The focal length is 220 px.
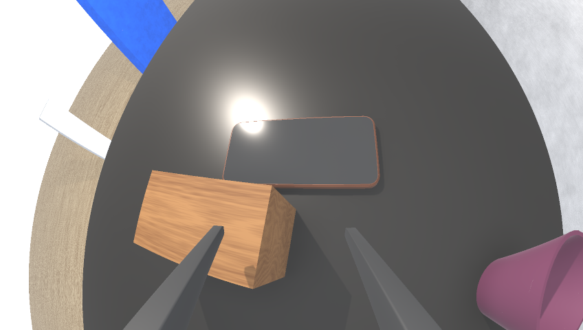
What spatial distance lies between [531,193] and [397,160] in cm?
17.2

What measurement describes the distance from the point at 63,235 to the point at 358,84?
9.493 feet

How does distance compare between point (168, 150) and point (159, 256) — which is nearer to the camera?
point (159, 256)

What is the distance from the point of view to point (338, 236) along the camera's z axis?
0.17m

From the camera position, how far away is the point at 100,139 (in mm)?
1079

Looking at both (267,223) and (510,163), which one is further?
(510,163)

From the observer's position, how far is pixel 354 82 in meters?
0.23

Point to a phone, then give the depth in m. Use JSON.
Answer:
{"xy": [304, 152], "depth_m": 0.197}

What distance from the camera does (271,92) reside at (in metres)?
0.24

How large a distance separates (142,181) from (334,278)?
0.25m

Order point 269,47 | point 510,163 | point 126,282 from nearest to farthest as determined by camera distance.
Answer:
point 510,163, point 126,282, point 269,47

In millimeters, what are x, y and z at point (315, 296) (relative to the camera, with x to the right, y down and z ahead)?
(20, 106, 155)

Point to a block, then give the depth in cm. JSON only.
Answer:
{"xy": [221, 203], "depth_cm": 12.6}

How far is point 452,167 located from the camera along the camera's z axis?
0.17 meters

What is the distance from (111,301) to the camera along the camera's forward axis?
7.26 inches

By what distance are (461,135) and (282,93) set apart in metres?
0.20

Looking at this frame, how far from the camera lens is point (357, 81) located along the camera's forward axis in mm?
227

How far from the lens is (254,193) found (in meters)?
0.12

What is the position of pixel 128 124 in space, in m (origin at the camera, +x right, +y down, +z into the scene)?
(-0.277, -0.069, 0.299)
